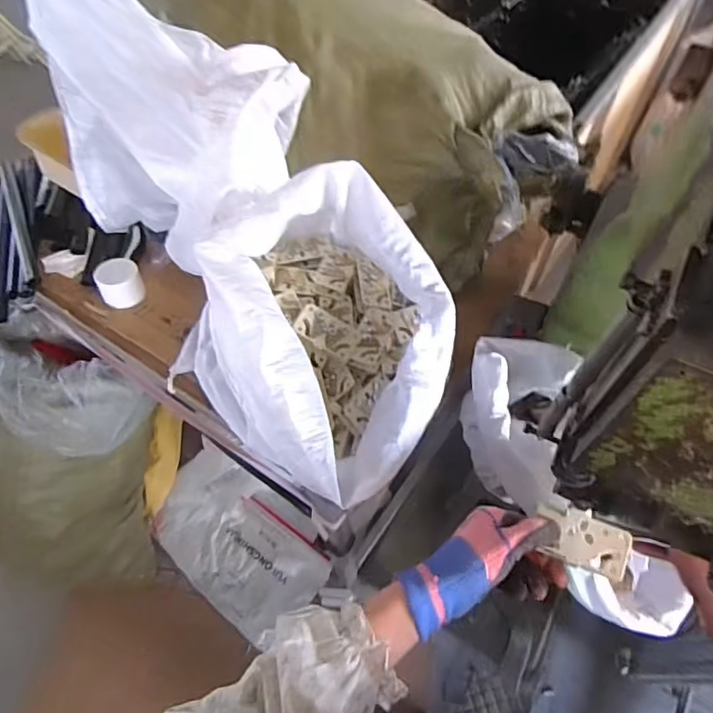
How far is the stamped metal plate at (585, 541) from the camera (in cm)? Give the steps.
Opposite edges: (538, 513), (632, 551)
True size ≈ 8.8 cm
Size in the image = √((632 − 538)² + (551 − 513)²) = 101 px
Focal length ≈ 530 px
Depth = focal length × true size ÷ size in the image = 530 × 8.8 ÷ 101 = 46.2 cm
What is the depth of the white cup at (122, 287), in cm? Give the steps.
Opposite edges: (110, 259), (129, 308)
True size ≈ 8.4 cm
Size in the image = √((129 − 110)² + (308 − 259)²) = 53 px
Depth = focal length × true size ÷ size in the image = 530 × 8.4 ÷ 53 = 84.0 cm
